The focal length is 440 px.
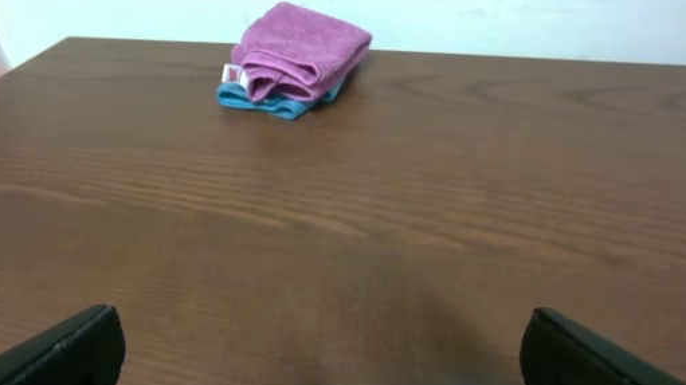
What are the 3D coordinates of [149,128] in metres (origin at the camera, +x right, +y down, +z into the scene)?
(-0.207, -0.069, 0.452)

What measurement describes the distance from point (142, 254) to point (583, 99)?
47.0cm

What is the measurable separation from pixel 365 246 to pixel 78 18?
0.645 metres

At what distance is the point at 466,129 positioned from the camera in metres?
0.444

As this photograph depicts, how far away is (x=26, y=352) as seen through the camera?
68 millimetres

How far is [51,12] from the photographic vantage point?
2.190 ft

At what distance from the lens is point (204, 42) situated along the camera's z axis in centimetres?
63.3

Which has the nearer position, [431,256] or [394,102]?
[431,256]

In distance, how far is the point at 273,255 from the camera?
0.317 m

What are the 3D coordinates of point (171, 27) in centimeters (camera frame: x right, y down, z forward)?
(-26.8, -25.7, 65.3)

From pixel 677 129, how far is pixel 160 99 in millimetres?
549

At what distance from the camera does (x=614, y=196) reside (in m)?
0.366

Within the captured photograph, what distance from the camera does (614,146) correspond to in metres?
0.420

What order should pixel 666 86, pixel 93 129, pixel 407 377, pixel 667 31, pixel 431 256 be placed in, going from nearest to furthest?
pixel 407 377 → pixel 431 256 → pixel 93 129 → pixel 666 86 → pixel 667 31

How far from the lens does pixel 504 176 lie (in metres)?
0.387

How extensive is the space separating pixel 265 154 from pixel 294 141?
3.4 centimetres

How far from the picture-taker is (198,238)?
33.0 centimetres

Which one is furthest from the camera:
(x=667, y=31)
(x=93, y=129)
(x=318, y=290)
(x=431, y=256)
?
(x=667, y=31)

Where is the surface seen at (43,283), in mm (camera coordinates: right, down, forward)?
(-211, 64, 296)

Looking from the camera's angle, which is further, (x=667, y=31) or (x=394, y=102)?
(x=667, y=31)

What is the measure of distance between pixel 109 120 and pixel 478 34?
48.0 centimetres

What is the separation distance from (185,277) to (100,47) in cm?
49.9
